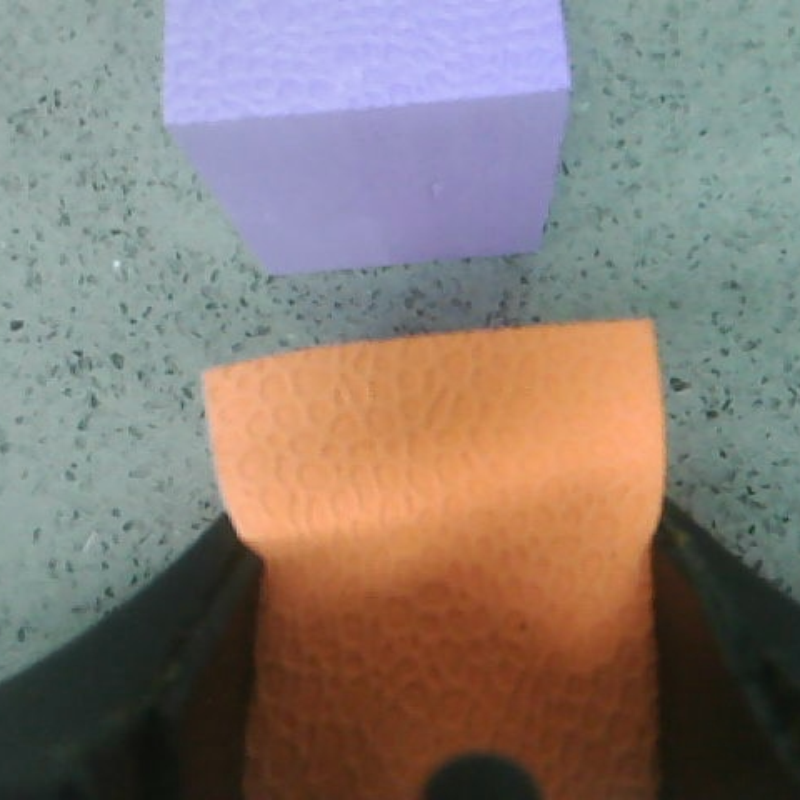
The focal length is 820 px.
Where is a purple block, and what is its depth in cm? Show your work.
Location: (362, 132)
Edges: (174, 136), (562, 136)
Size in pixels = 562 − 174 = 388 px
Physical size ≈ 6.0 cm
Distance from the camera = focal length × physical size ÷ size in pixels = 820 × 6.0 ÷ 388 = 12.7 cm
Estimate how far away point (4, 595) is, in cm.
16.2
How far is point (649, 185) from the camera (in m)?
0.180
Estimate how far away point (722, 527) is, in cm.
15.9
